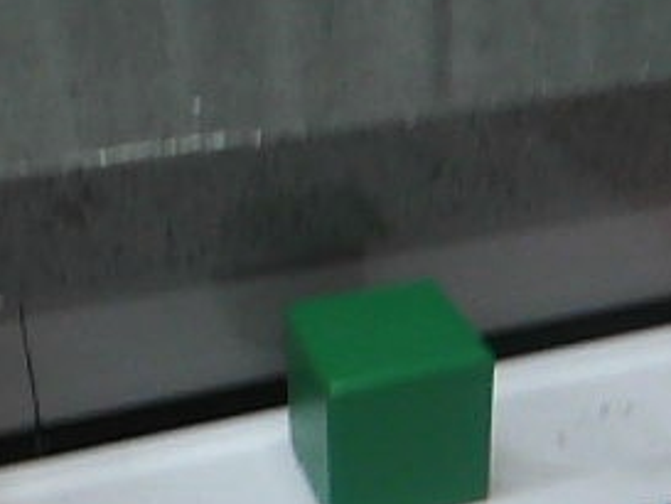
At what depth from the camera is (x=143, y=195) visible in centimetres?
35.1

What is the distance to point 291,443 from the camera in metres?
0.382

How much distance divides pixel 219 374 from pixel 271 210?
0.061 metres

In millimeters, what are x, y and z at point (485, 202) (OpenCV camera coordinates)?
(48, -16, 390)

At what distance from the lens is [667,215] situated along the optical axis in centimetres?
41.4

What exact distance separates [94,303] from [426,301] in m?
0.100

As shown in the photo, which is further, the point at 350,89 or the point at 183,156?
the point at 350,89

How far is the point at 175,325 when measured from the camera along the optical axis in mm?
377

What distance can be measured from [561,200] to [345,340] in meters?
0.100

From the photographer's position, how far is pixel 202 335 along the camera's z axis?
382 mm

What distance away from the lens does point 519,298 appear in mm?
414

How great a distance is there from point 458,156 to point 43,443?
0.161 metres

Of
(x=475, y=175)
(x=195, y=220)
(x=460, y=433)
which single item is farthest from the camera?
(x=475, y=175)

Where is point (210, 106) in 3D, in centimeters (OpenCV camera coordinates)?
(-3.9, -4.5, 38.1)

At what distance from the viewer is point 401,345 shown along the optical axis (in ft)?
1.108

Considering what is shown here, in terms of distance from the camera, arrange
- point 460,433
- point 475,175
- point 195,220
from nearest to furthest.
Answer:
point 460,433 → point 195,220 → point 475,175

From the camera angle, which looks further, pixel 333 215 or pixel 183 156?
pixel 333 215

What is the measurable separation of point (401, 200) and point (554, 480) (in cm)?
9.8

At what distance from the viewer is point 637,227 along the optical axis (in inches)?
16.30

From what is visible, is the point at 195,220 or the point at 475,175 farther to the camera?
the point at 475,175

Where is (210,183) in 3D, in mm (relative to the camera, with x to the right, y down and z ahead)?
(-37, -20, 356)

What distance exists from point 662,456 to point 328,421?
0.113 metres

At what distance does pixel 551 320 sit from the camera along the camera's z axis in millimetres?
424
